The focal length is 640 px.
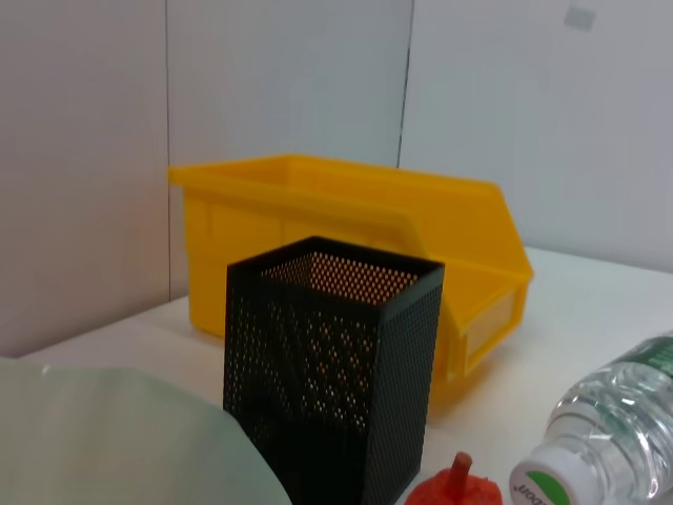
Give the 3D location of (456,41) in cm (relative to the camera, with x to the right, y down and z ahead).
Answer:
(15.5, -26.0, 78.5)

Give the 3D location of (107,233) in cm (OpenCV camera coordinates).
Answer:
(-16.4, -1.6, 47.7)

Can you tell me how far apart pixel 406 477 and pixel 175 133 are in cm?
33.4

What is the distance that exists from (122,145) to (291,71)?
21.7cm

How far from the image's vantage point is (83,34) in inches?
16.94

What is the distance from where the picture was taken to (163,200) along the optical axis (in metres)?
0.518

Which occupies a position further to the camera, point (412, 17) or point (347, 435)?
point (412, 17)

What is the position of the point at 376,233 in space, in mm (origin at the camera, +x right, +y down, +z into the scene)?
(27, -12, 357)

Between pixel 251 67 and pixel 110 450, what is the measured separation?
1.305 feet

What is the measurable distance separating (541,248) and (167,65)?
0.500 metres

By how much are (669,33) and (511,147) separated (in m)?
0.199

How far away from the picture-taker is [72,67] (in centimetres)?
42.7

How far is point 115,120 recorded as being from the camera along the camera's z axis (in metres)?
0.464

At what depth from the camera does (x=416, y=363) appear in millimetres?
282

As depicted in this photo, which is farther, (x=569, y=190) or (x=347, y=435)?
(x=569, y=190)

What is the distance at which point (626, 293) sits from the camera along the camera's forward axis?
63.0 centimetres

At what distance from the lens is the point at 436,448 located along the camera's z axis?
34.6 cm

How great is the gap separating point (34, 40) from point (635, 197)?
62.2cm

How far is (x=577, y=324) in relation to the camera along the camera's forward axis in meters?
0.543

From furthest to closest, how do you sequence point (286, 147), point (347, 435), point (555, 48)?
point (555, 48)
point (286, 147)
point (347, 435)

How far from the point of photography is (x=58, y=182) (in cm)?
43.4

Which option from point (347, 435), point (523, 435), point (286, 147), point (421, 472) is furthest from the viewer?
point (286, 147)
